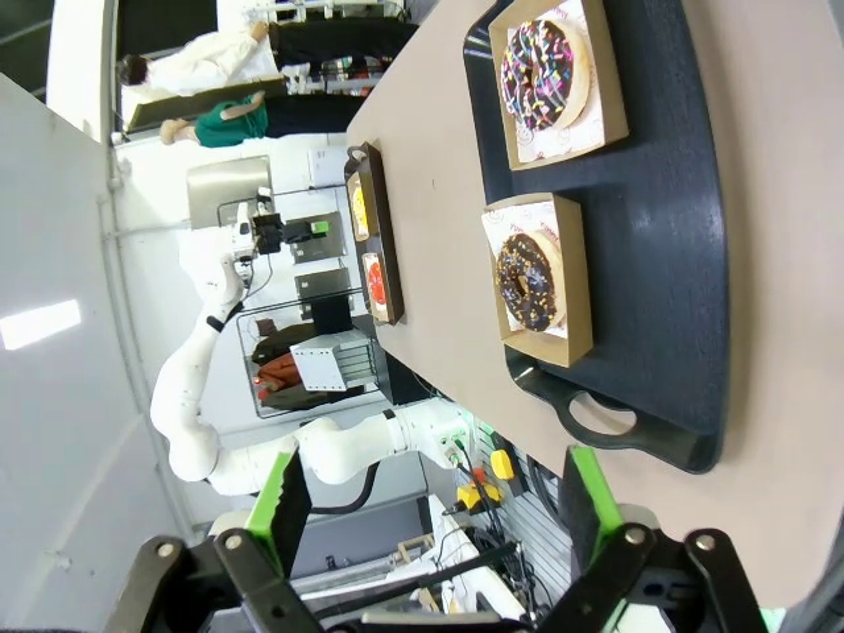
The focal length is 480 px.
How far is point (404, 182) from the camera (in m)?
0.819
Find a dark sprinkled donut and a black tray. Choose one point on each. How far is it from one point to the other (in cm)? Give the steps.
Dark sprinkled donut: pixel (522, 269), depth: about 43.4 cm
Black tray: pixel (646, 191), depth: about 30.4 cm
Gap in the image plane: about 7.9 cm
Depth gap = 43.4 - 30.4 = 13.0 cm
Straight-line distance = sqrt(gap in the image plane^2 + depth gap^2) = sqrt(7.9^2 + 13.0^2) = 15.2 cm
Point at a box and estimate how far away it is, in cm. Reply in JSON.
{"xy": [558, 350], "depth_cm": 41.4}
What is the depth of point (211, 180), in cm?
382.1
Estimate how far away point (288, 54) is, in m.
2.028
